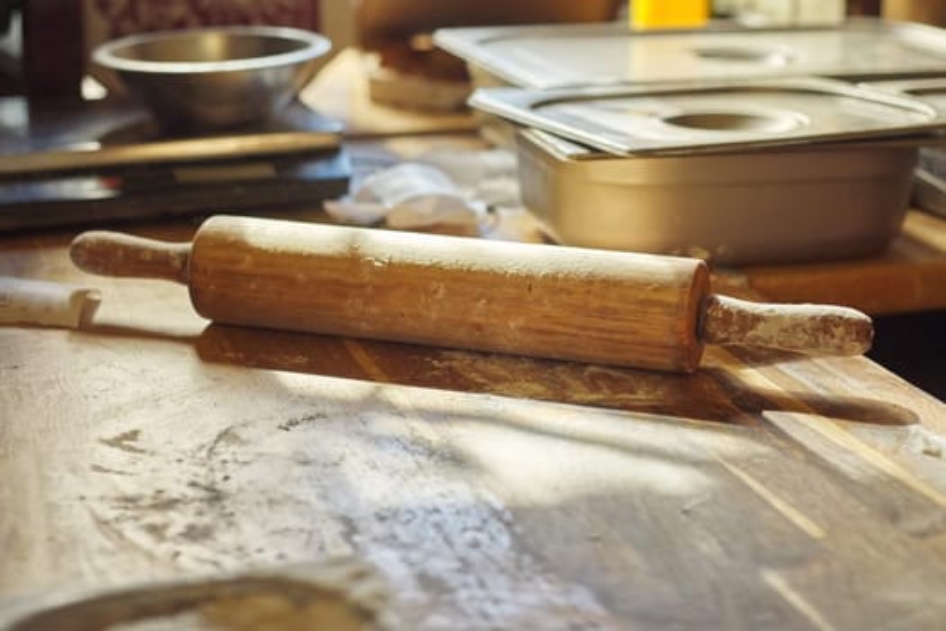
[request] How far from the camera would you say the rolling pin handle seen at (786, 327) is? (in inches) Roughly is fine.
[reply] 49 in
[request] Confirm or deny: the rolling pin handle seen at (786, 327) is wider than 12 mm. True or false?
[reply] true
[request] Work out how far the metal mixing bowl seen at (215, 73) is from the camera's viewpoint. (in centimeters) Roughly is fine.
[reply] 159 cm
